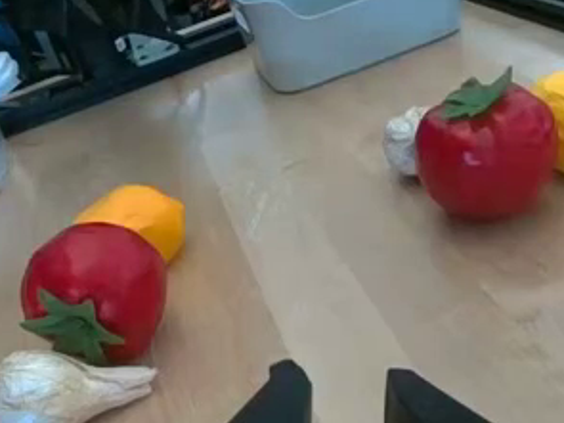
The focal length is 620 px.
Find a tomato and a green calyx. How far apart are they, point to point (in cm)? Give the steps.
Tomato: at (94, 272), depth ≈ 28.1 cm
Green calyx: at (69, 326), depth ≈ 28.4 cm
Gap across the image ≈ 2.7 cm
Depth gap = 28.4 − 28.1 = 0.3 cm
Distance = √(gap across the image² + depth gap²) = √(2.7² + 0.3²) = 2.7 cm
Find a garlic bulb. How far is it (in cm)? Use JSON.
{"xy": [52, 393], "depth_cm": 25.9}
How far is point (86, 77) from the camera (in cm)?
68.0
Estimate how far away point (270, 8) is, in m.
0.487
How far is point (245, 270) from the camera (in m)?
0.347
